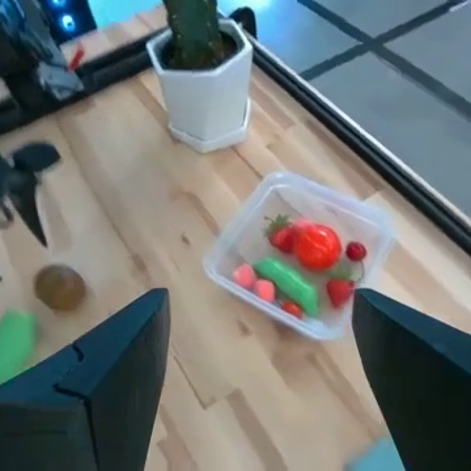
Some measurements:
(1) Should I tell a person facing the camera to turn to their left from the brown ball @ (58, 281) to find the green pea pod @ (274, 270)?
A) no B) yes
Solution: B
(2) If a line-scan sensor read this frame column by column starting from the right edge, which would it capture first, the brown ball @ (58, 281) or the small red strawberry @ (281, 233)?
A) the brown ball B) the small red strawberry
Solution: B
